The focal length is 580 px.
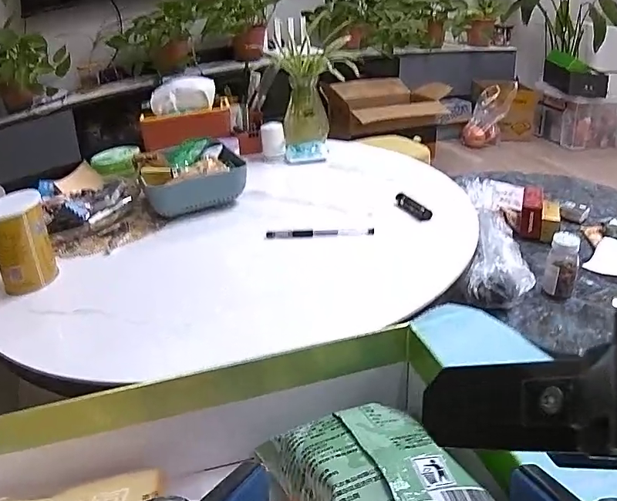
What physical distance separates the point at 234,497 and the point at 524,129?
2.656m

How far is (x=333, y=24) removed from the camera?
7.631 feet

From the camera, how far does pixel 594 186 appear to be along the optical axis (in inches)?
44.84

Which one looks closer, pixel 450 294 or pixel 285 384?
pixel 285 384

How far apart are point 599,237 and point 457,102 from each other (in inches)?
67.79

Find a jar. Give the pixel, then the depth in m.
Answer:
(562, 265), 0.737 m

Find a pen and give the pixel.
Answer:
(318,233)

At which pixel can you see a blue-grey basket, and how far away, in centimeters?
(193, 189), 85.1 centimeters

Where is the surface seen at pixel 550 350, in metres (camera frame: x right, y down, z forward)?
(0.295, 0.118, 0.656)

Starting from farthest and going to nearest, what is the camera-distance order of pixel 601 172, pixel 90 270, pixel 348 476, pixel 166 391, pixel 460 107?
pixel 460 107
pixel 601 172
pixel 90 270
pixel 166 391
pixel 348 476

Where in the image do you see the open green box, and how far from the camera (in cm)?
[154,390], 26.7 cm

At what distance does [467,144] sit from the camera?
7.904 ft

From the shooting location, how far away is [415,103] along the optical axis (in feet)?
7.535

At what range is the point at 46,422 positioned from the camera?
255 mm

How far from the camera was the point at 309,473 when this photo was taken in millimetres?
234

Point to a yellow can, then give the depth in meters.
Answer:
(20, 243), 0.675 meters

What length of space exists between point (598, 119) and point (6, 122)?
8.112 feet

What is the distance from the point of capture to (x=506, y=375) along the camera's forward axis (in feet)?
0.337

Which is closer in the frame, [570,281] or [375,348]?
[375,348]

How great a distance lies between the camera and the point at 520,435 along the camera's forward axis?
0.098 meters

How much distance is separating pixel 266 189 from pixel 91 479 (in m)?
0.697

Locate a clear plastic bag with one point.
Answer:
(497, 263)

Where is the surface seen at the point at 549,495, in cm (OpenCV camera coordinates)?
(5.4, 5.5, 11.3)
